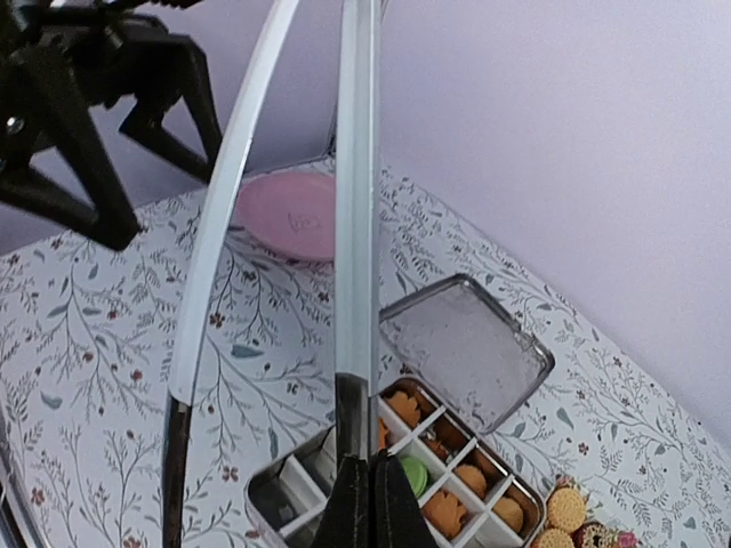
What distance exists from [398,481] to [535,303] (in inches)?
20.92

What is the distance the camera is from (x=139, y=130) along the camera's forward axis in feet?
0.606

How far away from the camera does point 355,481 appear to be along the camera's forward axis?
0.078m

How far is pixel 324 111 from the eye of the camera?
2.342ft

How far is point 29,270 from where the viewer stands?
0.345 metres

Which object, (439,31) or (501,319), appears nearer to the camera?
(501,319)

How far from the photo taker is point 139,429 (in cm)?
27.6

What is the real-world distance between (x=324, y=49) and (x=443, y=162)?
29.5 cm

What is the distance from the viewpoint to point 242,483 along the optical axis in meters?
0.273

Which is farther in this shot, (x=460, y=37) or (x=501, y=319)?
(x=460, y=37)

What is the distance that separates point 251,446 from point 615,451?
41.8 cm

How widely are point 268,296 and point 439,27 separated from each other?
510 mm

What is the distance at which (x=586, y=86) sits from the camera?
0.446m

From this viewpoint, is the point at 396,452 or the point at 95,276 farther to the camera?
the point at 95,276

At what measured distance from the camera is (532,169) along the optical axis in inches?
21.77

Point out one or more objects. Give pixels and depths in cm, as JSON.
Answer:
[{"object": "box", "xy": [457, 480], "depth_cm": 27.1}]

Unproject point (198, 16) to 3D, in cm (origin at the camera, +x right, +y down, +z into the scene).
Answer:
(-22.9, -34.7, 41.7)

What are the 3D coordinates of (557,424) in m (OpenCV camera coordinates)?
(0.223, 0.178, 0.393)
